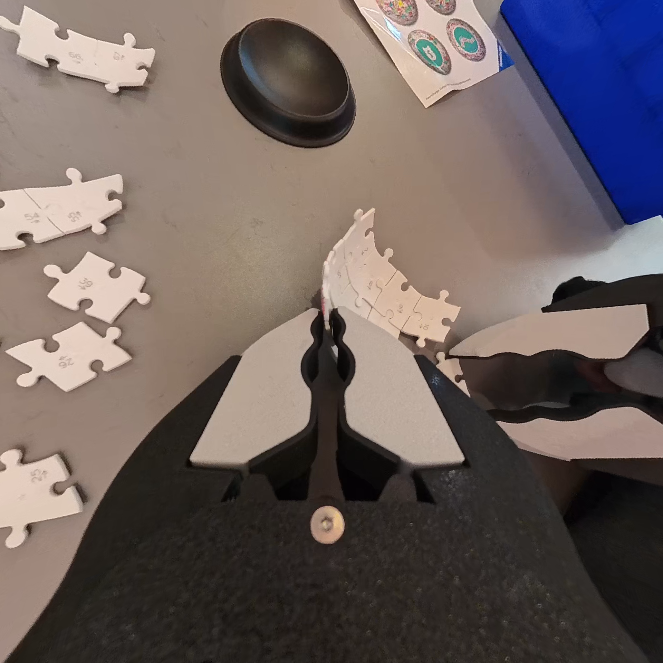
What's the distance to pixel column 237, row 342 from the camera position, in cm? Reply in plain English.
The depth of pixel column 237, row 342 is 14.9 cm.
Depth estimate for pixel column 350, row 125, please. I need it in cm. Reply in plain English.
Pixel column 350, row 125 appears at a camera distance of 19.7 cm.
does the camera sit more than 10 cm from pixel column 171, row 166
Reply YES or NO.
YES
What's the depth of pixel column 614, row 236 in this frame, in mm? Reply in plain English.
Pixel column 614, row 236 lies at roughly 283 mm from the camera.
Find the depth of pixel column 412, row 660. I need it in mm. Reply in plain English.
Seen from the camera, pixel column 412, row 660 lies at a depth of 36 mm.
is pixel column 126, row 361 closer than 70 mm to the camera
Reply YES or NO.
NO
